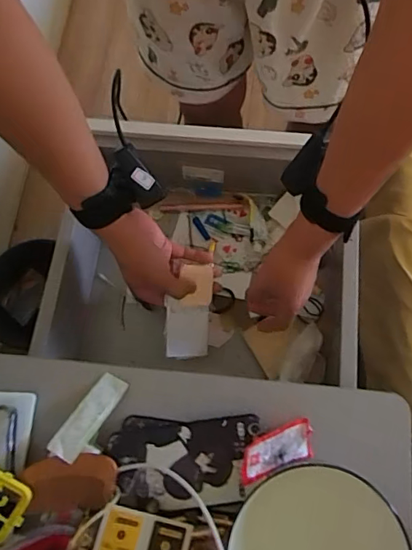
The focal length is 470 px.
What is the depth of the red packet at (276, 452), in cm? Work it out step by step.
Endpoints: (241, 466), (312, 435)
Actual size ≈ 7.5 cm
Size in the image = √((312 - 241)² + (466 - 435)²) = 77 px
Distance = focal length × actual size / size in the image = 470 × 7.5 / 77 = 45.8 cm
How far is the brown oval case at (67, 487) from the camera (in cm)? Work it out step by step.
Endpoints: (18, 477), (117, 468)
Actual size ≈ 9.5 cm
Size in the image = √((117 - 18)² + (477 - 468)²) = 99 px
Distance = focal length × actual size / size in the image = 470 × 9.5 / 99 = 45.1 cm
